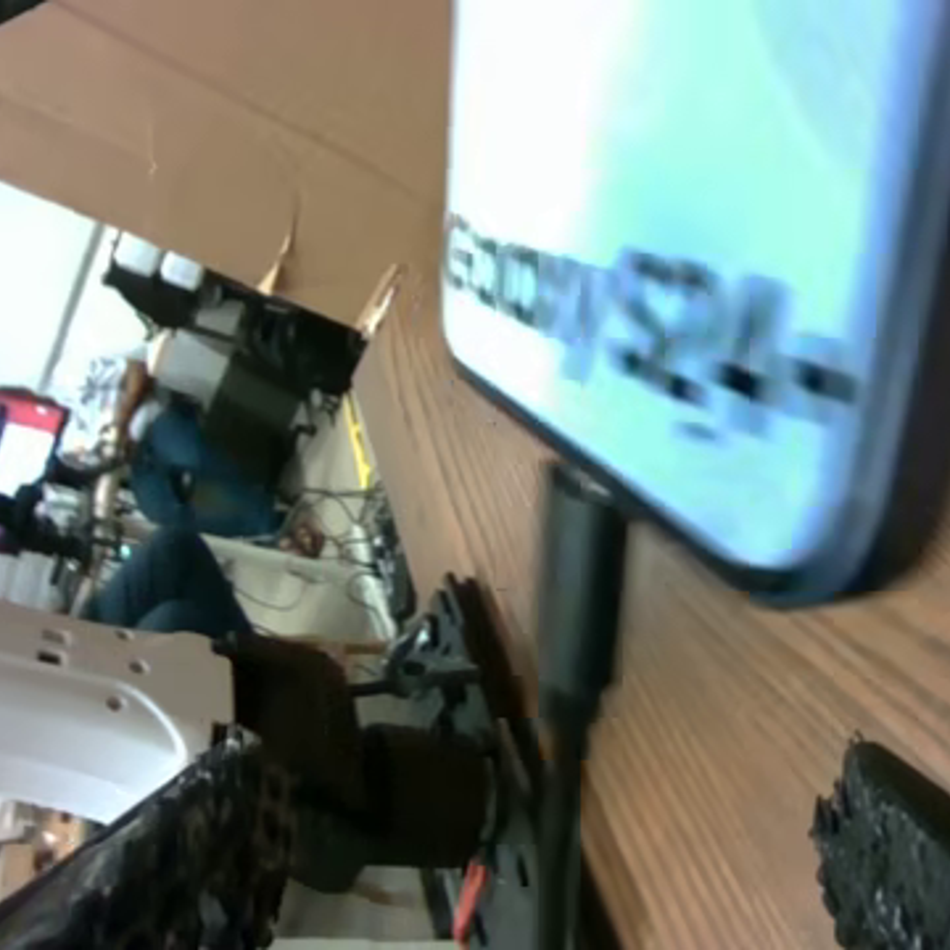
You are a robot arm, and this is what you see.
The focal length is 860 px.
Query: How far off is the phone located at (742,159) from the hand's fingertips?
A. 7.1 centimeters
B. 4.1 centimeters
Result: A
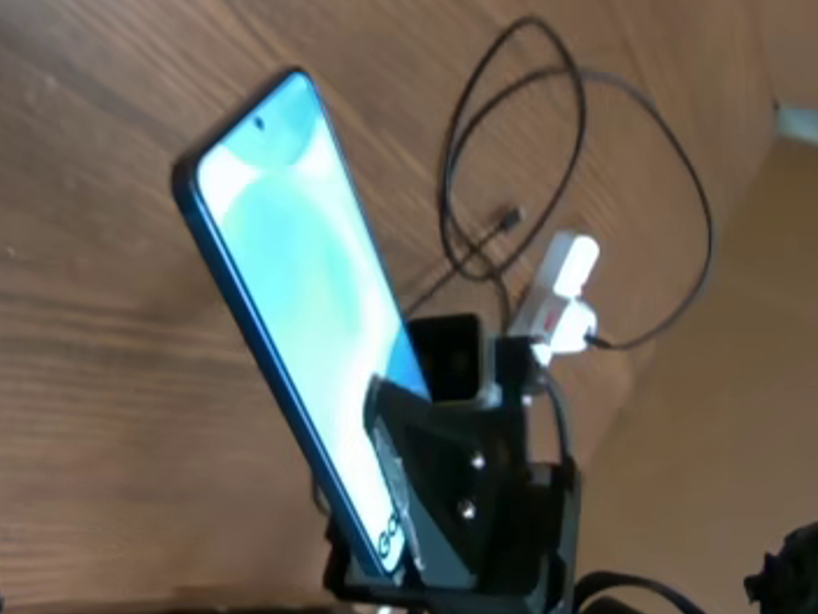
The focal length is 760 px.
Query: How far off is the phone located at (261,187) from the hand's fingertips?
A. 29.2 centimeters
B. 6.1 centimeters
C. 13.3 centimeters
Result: C
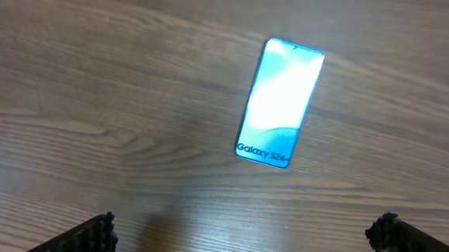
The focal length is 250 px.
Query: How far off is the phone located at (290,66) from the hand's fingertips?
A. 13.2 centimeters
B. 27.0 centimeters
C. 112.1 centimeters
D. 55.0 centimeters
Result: B
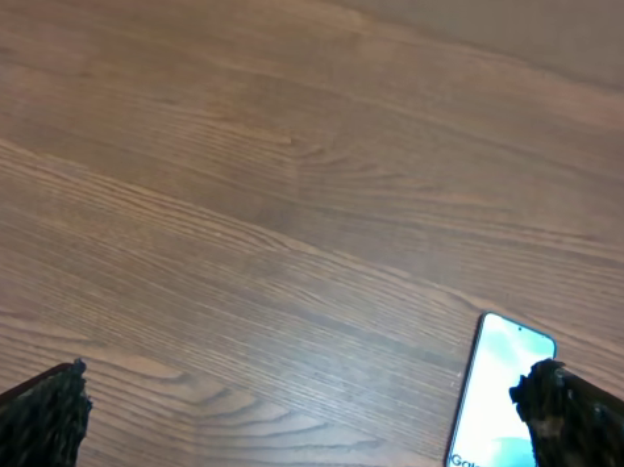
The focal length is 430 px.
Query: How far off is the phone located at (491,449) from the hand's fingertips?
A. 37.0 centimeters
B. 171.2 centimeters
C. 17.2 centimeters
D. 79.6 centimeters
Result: A
